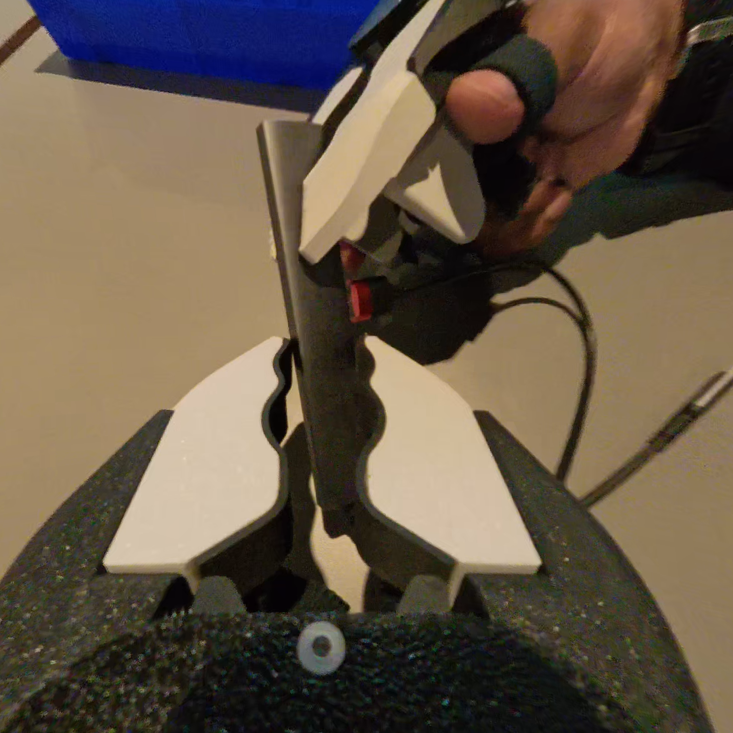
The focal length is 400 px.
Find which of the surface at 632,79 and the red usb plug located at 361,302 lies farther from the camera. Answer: The surface at 632,79 is further.
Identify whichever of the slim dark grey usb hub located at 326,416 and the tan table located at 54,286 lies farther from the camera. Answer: That's the tan table.
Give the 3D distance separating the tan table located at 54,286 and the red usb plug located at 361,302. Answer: About 193 mm.
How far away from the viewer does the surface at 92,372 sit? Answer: It's about 190 mm away.
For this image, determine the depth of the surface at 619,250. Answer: It's roughly 235 mm from the lens.
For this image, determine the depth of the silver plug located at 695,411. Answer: Around 191 mm.
